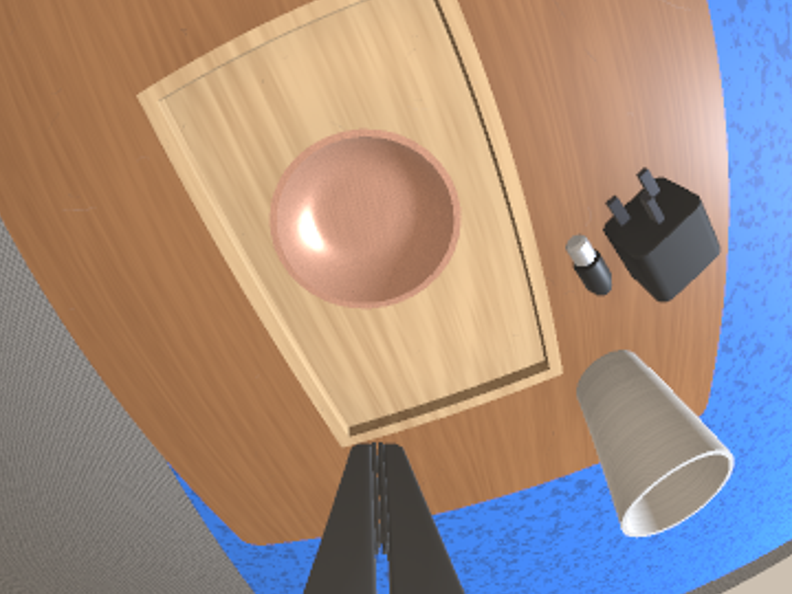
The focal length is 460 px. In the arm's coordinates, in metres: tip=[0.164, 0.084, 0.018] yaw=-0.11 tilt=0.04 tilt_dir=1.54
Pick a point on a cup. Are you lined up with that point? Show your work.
Cup: pixel (650, 445)
Going straight down, the gripper lands at: (366, 270)
Offset right in the picture ~ 0.140 m
Offset up in the picture ~ -0.056 m
Picture right, in the arm's axes = (cos(yaw), sin(yaw)) = (cos(-0.11), sin(-0.11)) = (0.994, -0.110)
Picture up, in the arm's axes = (-sin(yaw), cos(yaw)) = (0.110, 0.994)
Move = offset right * picture right + offset up * picture up = 0.140 * (0.994, -0.110) + (-0.056) * (0.110, 0.994) = (0.133, -0.071) m
New position = tip + move = (0.164, 0.084) + (0.133, -0.071) = (0.297, 0.013) m
Distance to move = sqrt(0.133**2 + (-0.071)**2) = 0.151 m
Lined up (within 0.02 m)? 0.151 >= 0.02, so no
